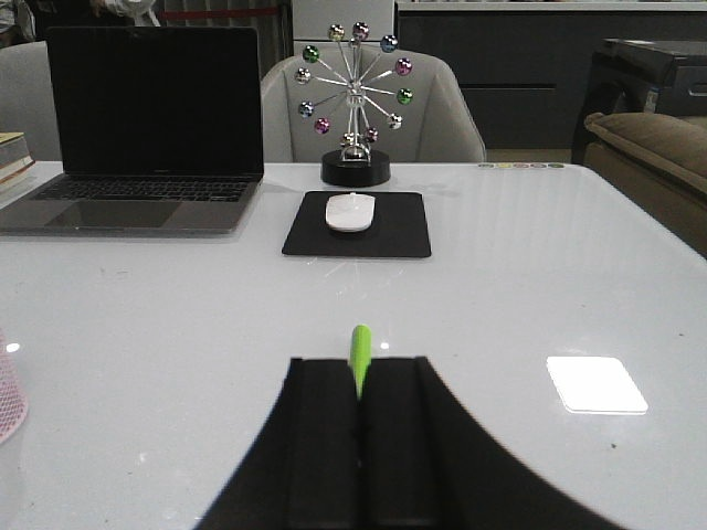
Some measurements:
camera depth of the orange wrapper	Can't see any orange wrapper
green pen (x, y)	(360, 354)
